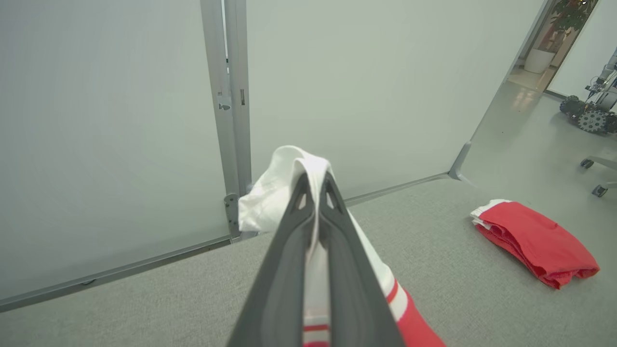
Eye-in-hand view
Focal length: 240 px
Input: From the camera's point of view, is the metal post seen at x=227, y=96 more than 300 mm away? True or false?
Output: True.
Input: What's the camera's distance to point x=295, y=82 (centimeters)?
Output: 48
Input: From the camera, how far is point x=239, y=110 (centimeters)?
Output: 46
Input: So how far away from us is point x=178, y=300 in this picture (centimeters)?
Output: 26
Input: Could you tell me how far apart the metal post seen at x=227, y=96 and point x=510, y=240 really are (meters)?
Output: 0.52
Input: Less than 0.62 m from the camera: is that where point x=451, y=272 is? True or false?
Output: True.
